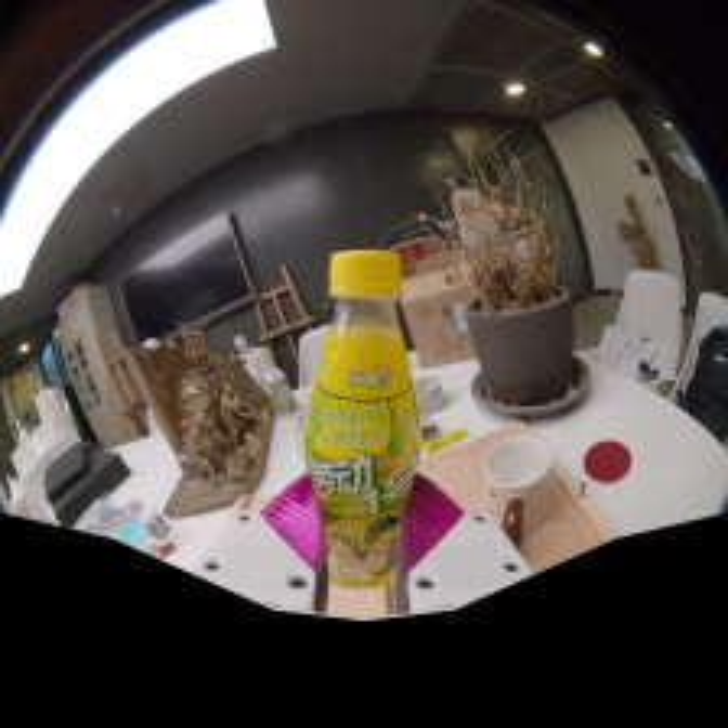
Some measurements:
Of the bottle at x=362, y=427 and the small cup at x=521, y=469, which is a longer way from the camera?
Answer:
The small cup.
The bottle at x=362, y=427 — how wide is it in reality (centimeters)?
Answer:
~4.0cm.
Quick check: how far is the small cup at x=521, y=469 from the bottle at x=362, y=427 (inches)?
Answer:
~12.6in.
